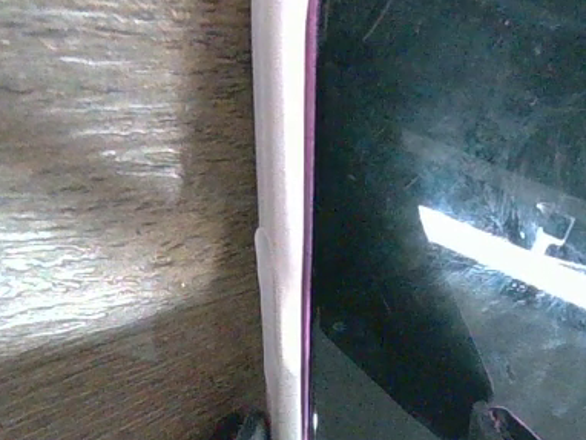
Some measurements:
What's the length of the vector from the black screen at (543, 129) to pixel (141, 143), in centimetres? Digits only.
5.4
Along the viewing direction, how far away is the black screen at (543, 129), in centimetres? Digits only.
8.1
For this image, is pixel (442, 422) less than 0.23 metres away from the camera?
yes
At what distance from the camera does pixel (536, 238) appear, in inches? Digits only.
3.4
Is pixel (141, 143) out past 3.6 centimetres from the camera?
yes
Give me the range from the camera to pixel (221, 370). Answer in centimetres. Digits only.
8.8
